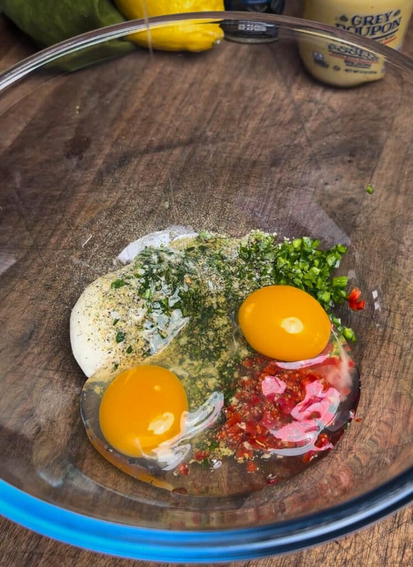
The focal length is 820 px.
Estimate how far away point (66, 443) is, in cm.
32.4
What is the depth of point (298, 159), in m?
0.386
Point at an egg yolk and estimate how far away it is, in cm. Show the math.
Pixel: (284, 324)
Opposite edges: (240, 308), (327, 338)
Size in the image = sqrt((327 - 240)**2 + (338 - 308)**2) = 92 px
Real size ~ 3.9 cm
Depth = focal length * real size / size in the image = 820 * 3.9 / 92 = 34.8 cm
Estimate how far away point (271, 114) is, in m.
0.388
